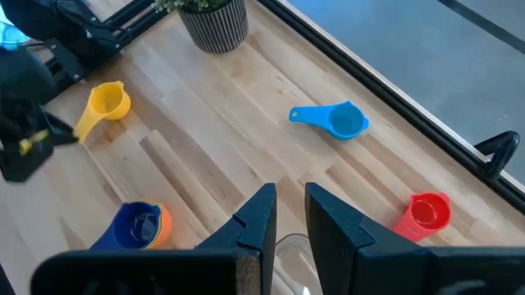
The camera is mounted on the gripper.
- left or right to line up w/ the light blue cup at [340, 118]?
- right
- what's the forward distance to the light blue cup at [340, 118] from the fingertips along the gripper's axis
In cm, please. Roughly is fine.
- around 38 cm
